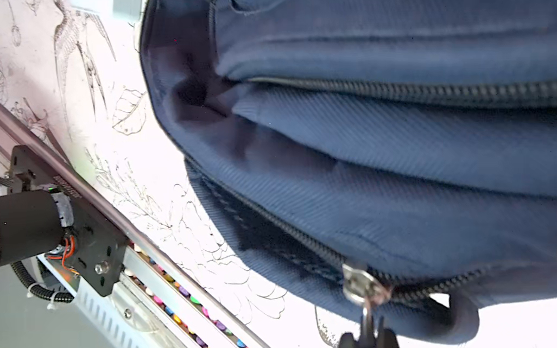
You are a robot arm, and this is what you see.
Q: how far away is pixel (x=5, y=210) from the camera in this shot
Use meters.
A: I'd say 0.415 m.
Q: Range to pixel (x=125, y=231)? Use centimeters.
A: About 41.8 cm.
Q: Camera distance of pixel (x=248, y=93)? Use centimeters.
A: It's roughly 9.6 cm from the lens.
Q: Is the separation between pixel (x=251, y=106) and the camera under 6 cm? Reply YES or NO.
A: NO
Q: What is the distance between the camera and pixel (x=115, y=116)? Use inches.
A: The depth is 15.8 in.
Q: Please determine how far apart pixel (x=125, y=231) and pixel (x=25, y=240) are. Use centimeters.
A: Somewhere around 8.5 cm.
